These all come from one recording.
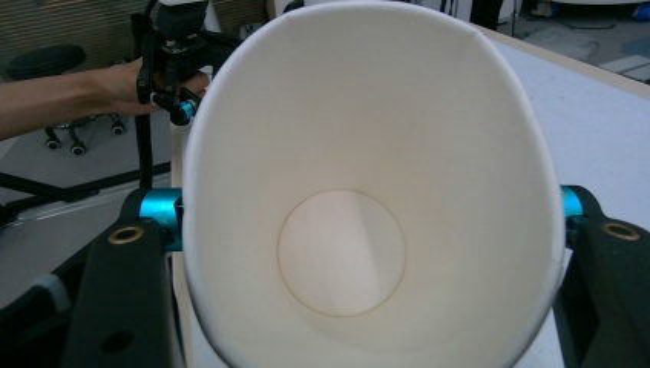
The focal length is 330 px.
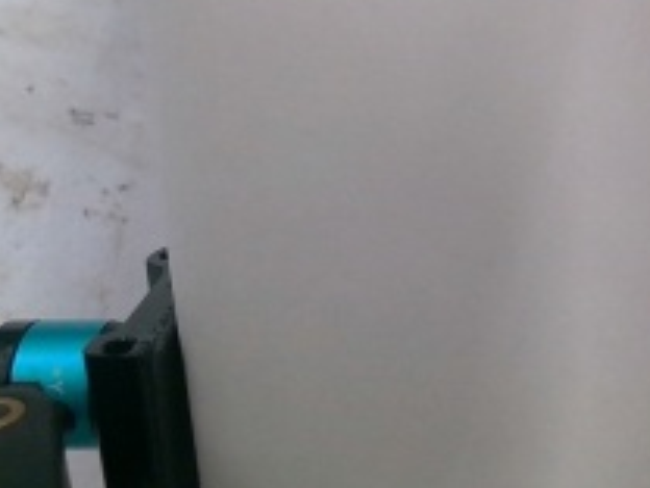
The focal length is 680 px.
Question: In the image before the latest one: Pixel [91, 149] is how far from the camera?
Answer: 180.3 centimeters.

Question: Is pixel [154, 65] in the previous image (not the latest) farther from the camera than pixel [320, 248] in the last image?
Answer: Yes.

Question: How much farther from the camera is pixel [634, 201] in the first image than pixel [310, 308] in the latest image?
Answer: 19.2 centimeters.

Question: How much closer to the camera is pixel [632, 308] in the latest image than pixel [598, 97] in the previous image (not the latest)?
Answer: 30.9 centimeters.

